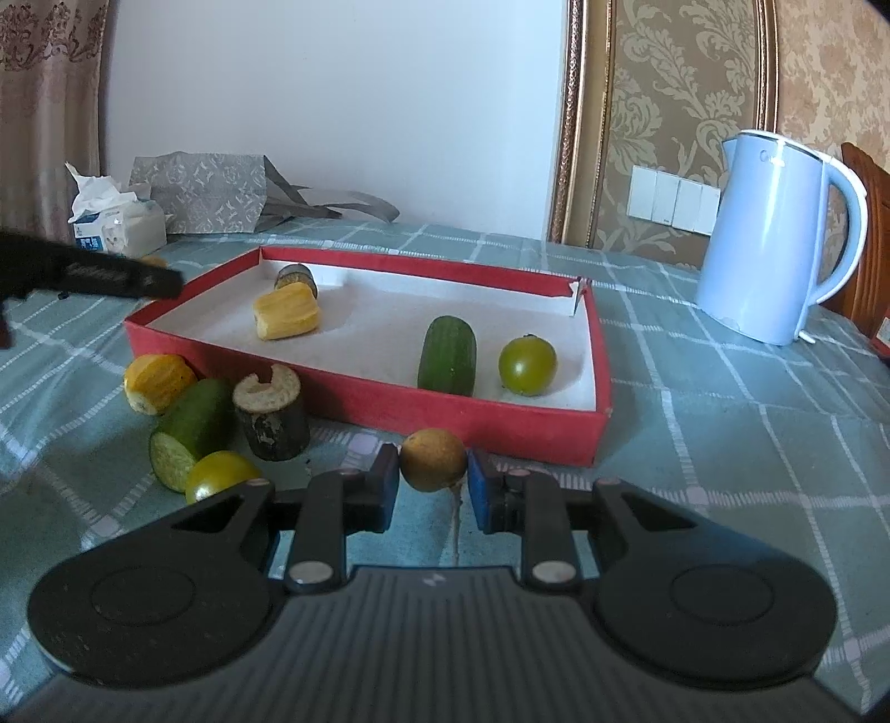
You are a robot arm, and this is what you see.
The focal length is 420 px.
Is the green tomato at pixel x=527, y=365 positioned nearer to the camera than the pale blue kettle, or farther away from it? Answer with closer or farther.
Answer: Closer.
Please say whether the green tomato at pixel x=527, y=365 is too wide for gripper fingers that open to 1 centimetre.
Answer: Yep.
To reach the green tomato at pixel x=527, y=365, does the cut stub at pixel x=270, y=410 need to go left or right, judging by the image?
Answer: Right.
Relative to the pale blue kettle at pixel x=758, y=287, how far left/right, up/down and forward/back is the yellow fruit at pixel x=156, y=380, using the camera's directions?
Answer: Left 52.2 centimetres; down 8.8 centimetres; back 14.0 centimetres.
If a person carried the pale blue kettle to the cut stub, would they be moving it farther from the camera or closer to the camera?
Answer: Closer.
